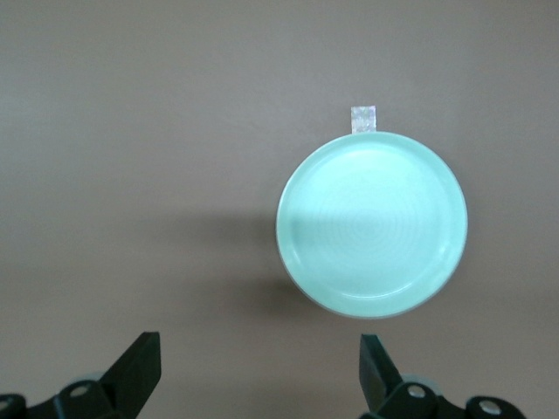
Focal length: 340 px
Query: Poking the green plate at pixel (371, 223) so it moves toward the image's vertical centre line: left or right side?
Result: right
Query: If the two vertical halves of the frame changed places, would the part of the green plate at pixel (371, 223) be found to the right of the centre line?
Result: no
